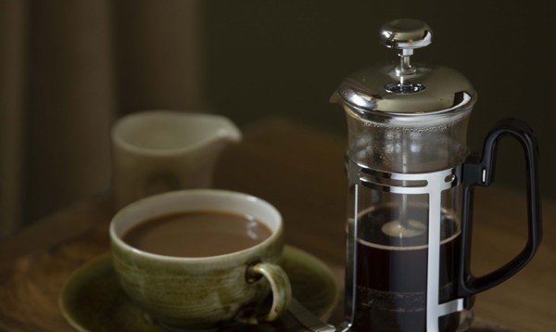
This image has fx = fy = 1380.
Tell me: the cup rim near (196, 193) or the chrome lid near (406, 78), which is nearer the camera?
chrome lid
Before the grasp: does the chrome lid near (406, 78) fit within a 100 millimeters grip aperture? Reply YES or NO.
YES
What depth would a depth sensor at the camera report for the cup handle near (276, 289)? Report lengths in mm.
843
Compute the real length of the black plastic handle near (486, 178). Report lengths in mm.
103
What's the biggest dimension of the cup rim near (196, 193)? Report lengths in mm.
110
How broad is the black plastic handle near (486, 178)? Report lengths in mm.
46
